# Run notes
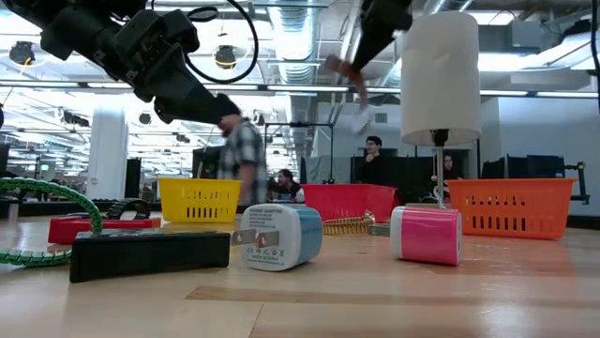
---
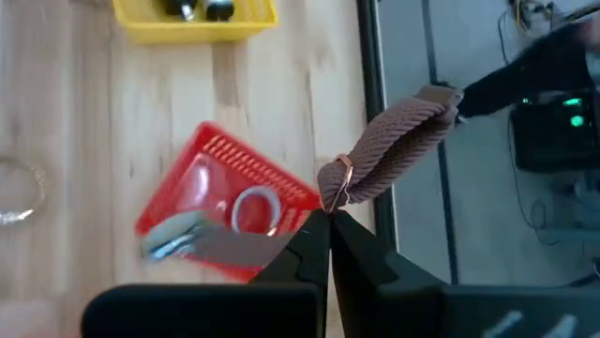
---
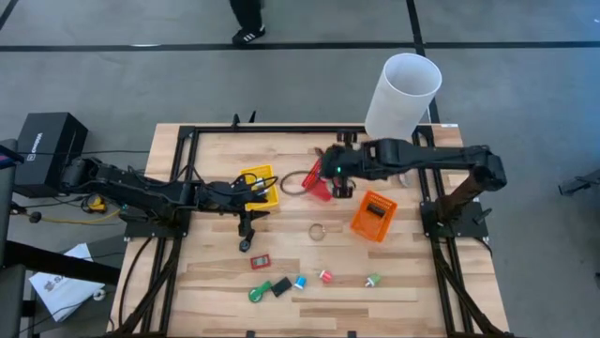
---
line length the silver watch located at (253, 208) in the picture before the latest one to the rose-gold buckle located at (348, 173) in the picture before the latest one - 0.253 m
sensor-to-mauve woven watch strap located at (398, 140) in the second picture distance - 0.107 m
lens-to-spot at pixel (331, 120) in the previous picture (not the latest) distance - 0.424 m
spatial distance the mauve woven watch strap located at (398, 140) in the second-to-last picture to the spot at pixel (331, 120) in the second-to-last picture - 0.323 m
